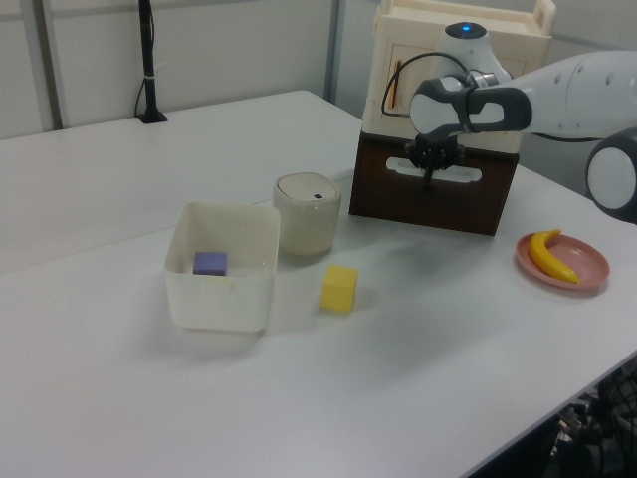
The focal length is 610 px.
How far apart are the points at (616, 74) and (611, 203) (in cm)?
16.2
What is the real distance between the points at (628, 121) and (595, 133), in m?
0.058
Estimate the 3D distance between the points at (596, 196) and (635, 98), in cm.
12.1
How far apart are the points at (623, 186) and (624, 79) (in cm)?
14.3
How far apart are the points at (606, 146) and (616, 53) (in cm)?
14.9
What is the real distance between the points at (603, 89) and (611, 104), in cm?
2.1
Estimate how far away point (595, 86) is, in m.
0.726
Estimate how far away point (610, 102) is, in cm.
71.0
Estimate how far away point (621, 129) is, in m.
0.722
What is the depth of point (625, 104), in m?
0.695
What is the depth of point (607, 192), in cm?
65.8
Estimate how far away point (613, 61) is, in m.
0.721
